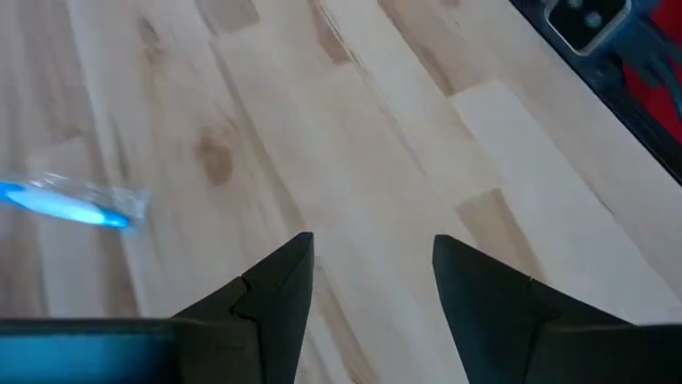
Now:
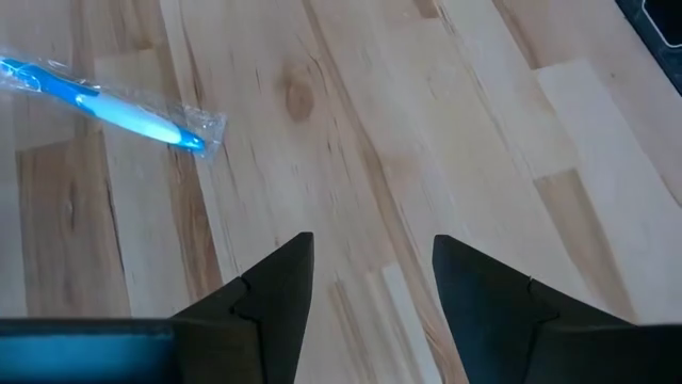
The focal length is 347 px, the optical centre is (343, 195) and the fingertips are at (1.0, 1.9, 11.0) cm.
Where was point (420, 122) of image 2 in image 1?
[337, 168]
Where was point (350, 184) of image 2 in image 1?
[270, 240]
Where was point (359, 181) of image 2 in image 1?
[280, 237]
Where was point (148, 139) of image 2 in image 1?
[77, 223]
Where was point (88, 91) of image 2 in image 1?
[16, 187]
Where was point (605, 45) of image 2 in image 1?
[519, 61]
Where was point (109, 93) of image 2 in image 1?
[40, 186]
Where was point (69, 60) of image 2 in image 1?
[6, 160]
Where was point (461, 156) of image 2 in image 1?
[380, 195]
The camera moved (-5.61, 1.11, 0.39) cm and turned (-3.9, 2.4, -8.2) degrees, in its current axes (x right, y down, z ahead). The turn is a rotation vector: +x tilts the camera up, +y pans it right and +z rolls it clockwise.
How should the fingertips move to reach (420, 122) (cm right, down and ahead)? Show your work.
Match in image 1: (337, 168)
Lens distortion: small
With the camera's turn undone = (337, 168) rotated by (3.9, -2.4, 8.2) degrees = (328, 142)
Parallax in x = 328 - 420 = -92 px
Pixels from centre = 328 - 343 = -15 px
Depth = (focal length * move right - pixels from centre * move ahead) / parallax = (347 * (-5.61) - (-15) * 0.39) / (-92) = (-1946.67 - (-5.85)) / (-92) = -1940.82 / (-92) = 21.1 cm
Right of the camera = (x - centre x) * depth / focal length = (420 - 343) * 21.1 / 347 = 4.7 cm
Down from the camera = (y - centre y) * depth / focal length = (122 - 195) * 21.1 / 347 = -4.4 cm
Offset = (right, down, depth) - fingertips = (4.7, -4.4, 21.1) - (1.0, 1.9, 11.0) = (3.7, -6.3, 10.1) cm
Would the fingertips close on that exact spot? no
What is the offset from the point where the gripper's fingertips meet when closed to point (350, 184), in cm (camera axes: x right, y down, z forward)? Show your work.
Match in image 1: (270, 240)
Lens distortion: small
With the camera's turn undone = (270, 240) rotated by (3.9, -2.4, 8.2) degrees = (251, 205)
Parallax in x = 251 - 350 = -99 px
Pixels from centre = 251 - 343 = -92 px
Depth = (focal length * move right - pixels from centre * move ahead) / parallax = (347 * (-5.61) - (-92) * 0.39) / (-99) = (-1946.67 - (-35.88)) / (-99) = -1910.79 / (-99) = 19.3 cm
Right of the camera = (x - centre x) * depth / focal length = (350 - 343) * 19.3 / 347 = 0.4 cm
Down from the camera = (y - centre y) * depth / focal length = (184 - 195) * 19.3 / 347 = -0.6 cm
Offset = (right, down, depth) - fingertips = (0.4, -0.6, 19.3) - (1.0, 1.9, 11.0) = (-0.6, -2.5, 8.3) cm
Would the fingertips close on that exact spot? no
